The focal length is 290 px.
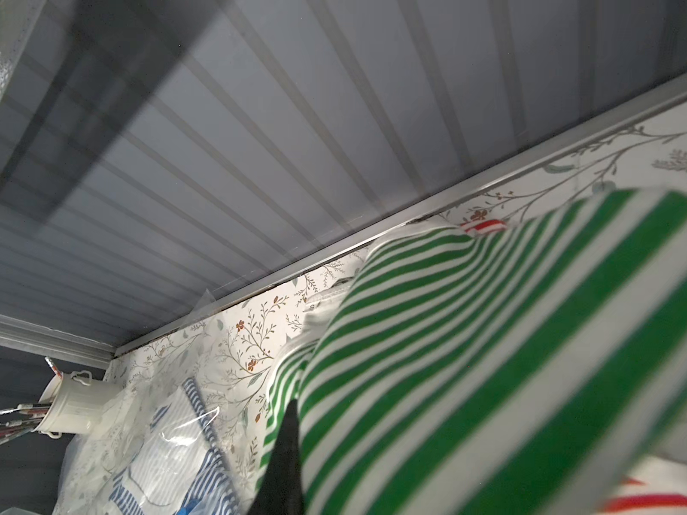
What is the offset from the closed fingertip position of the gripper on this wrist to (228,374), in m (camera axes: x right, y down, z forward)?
(-0.166, 0.113, 0.324)

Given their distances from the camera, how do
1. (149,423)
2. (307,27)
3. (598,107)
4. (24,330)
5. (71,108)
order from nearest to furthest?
(307,27), (71,108), (598,107), (149,423), (24,330)

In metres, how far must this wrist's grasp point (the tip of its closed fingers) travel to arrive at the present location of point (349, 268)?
0.288

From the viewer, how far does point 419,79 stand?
264 millimetres

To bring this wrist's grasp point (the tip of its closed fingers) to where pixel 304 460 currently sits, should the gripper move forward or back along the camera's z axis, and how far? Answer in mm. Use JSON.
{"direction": "forward", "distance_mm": 81}

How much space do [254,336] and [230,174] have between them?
222mm

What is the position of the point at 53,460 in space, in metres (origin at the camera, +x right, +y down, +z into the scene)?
(-0.628, 0.412, 0.572)

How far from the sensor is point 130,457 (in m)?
0.460

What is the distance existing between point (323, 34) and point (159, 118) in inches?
7.01

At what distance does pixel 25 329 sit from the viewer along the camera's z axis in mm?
587

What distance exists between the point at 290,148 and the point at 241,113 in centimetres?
5.8

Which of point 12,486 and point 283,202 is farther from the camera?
point 12,486

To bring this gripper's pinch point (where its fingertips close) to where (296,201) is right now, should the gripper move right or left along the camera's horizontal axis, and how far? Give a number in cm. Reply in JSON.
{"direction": "left", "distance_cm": 5.4}

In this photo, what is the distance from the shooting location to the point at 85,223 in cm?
37.5

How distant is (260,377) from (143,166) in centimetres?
28.4

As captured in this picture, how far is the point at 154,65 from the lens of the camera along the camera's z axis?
9.36 inches

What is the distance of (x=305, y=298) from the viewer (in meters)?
0.401

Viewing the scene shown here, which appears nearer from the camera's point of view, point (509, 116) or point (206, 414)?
point (509, 116)

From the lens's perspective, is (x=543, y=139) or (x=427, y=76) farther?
(x=543, y=139)

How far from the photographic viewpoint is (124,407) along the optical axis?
1.760 feet

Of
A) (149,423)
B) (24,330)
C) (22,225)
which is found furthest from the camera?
(24,330)

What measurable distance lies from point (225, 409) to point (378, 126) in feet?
1.280

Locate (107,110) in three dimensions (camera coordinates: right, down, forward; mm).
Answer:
(-234, -135, 262)

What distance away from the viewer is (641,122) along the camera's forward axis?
28.6 cm

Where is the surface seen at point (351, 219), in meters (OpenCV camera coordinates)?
(0.009, -0.049, 0.400)

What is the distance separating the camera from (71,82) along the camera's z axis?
24.0 centimetres

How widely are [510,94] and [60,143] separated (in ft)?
1.514
